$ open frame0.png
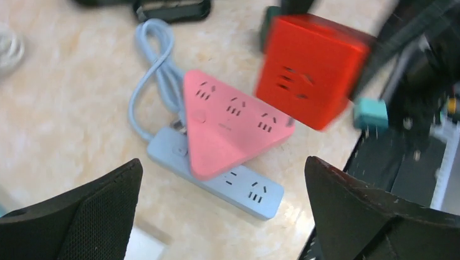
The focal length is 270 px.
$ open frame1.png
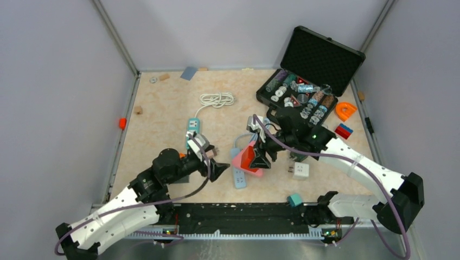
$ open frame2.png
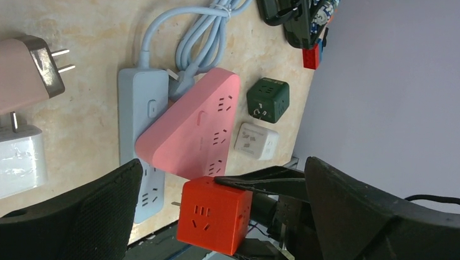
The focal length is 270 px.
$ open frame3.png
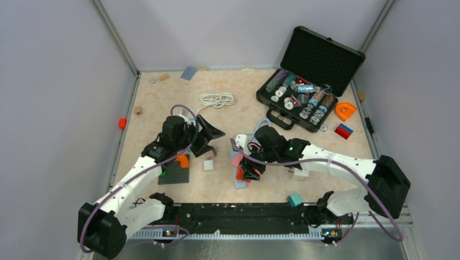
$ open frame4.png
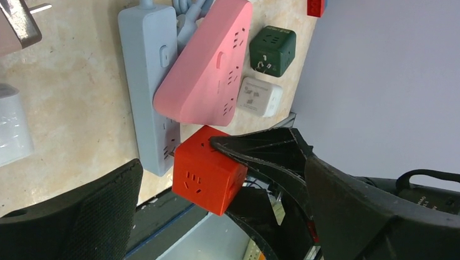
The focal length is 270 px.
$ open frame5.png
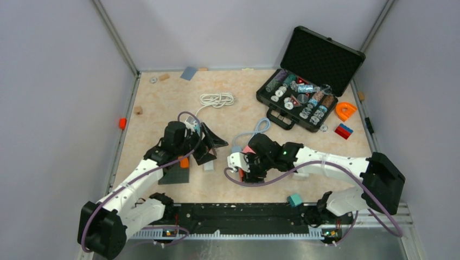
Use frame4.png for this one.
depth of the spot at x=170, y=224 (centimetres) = 40.9
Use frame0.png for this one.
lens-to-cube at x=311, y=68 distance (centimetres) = 16.8
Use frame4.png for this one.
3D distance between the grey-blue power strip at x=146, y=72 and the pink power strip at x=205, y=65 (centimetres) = 5.0
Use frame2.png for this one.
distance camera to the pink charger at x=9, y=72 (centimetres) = 16.5
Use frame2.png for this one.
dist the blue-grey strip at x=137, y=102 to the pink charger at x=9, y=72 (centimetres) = 10.2
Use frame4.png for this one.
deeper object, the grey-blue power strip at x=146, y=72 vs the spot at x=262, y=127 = spot at x=262, y=127
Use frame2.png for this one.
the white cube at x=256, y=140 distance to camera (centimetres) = 47.0
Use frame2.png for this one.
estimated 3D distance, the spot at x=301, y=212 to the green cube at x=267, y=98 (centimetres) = 23.1
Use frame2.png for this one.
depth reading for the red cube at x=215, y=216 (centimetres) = 25.4
